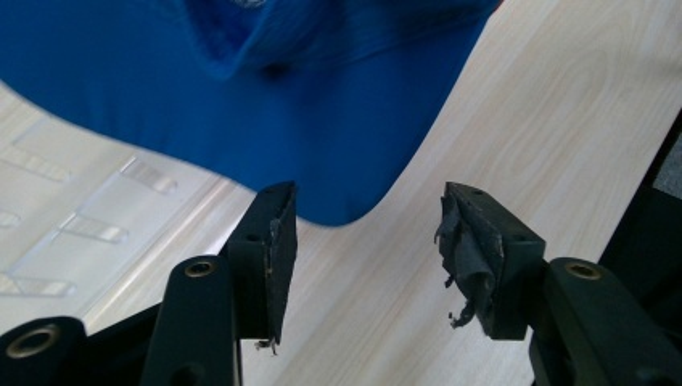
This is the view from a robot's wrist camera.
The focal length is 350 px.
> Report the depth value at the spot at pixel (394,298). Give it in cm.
20.5
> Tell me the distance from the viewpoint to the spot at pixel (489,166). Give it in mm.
231
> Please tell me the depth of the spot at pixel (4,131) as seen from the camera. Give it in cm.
28.0
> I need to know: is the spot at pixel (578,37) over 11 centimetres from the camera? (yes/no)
yes
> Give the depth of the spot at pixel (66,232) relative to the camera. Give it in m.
0.239
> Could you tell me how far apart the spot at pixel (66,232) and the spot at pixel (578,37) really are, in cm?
39.9
